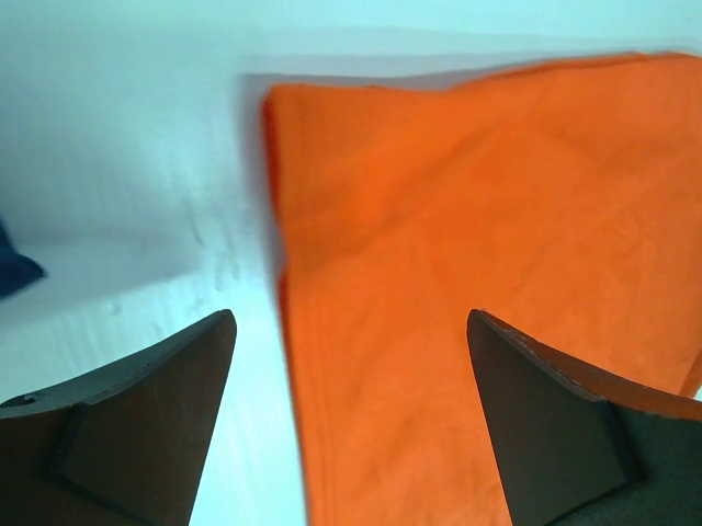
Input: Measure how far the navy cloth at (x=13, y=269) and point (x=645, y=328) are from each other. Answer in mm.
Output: 483 millimeters
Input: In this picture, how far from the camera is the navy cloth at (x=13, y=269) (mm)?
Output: 122 millimeters
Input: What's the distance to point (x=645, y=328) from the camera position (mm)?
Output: 414 millimeters
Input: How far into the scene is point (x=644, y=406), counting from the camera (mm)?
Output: 69 millimeters
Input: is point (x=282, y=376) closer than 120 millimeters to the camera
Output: no
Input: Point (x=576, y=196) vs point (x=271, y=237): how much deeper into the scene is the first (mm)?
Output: 99 millimeters
